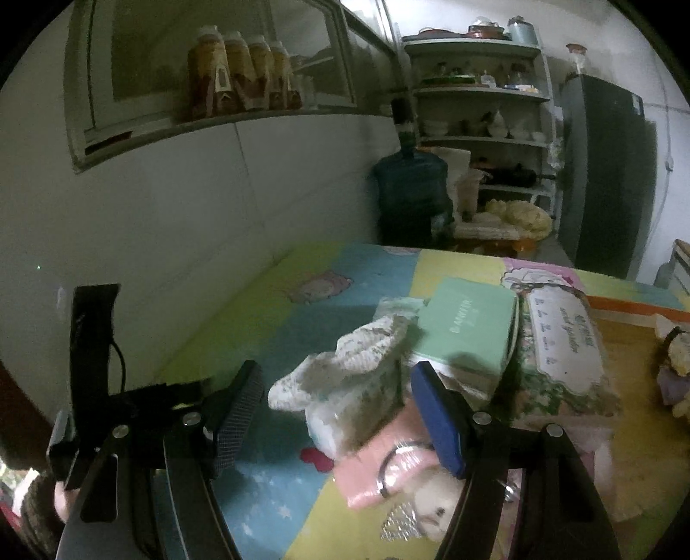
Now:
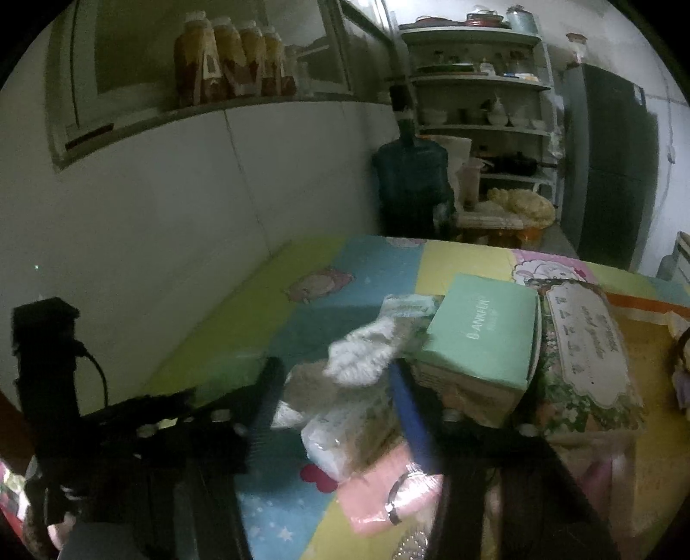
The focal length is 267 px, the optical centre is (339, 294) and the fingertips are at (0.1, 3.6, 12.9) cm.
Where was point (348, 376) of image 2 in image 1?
[354, 361]
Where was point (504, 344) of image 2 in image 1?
[482, 338]
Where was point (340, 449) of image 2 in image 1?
[338, 425]
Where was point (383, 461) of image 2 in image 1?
[374, 440]
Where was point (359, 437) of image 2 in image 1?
[355, 416]
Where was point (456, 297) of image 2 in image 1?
[442, 297]
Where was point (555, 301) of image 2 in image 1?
[534, 302]
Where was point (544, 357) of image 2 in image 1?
[521, 350]
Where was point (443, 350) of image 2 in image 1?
[428, 341]
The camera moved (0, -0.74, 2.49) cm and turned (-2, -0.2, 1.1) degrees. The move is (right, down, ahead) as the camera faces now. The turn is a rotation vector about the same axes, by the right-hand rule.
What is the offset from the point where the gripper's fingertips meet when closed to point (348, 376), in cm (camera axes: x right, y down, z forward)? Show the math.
Match in image 1: (354, 361)
Lens distortion: small
With the camera's turn undone = (354, 361) rotated by (2, 0.2, -1.1) degrees = (356, 351)
Disparity in y = 351 - 376 = -25 px
Pixels from centre = 351 - 294 = 57 px
Depth = (focal length * move down - pixels from centre * move ahead) / disparity = (267 * (-0.74) - 57 * 2.49) / (-25) = (-197.58 - 141.93) / (-25) = -339.51 / (-25) = 13.6 cm
Right of the camera = (x - centre x) * depth / focal length = (348 - 339) * 13.6 / 267 = 0.5 cm
Down from the camera = (y - centre y) * depth / focal length = (376 - 294) * 13.6 / 267 = 4.2 cm
From the fingertips = (right, down, depth) - fingertips = (0.5, 4.2, 13.6) - (0.1, 3.6, 12.9) = (0.4, 0.6, 0.7) cm
Would closing now pinch that exact spot? yes
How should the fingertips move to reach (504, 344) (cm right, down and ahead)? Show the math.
Match in image 1: (482, 338)
Lens distortion: too large to triangulate
Depth by eye ~ 12.4 cm
Right of the camera ~ 9.0 cm
Down from the camera ~ 2.8 cm
From the fingertips = (right, down, depth) - fingertips = (9.0, 2.8, 12.4) - (0.1, 3.6, 12.9) = (8.9, -0.8, -0.5) cm
Would closing now pinch that exact spot? no
